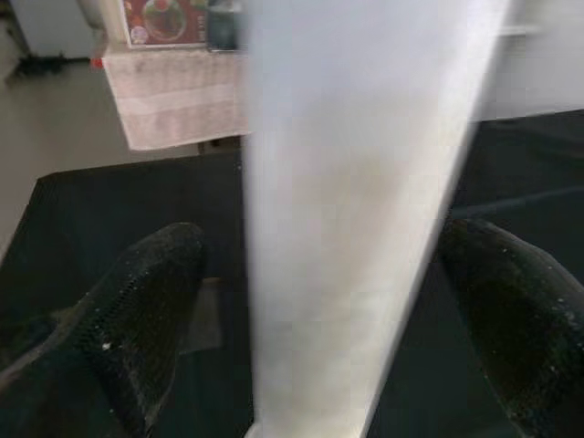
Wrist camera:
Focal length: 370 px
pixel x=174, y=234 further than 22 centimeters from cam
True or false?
false
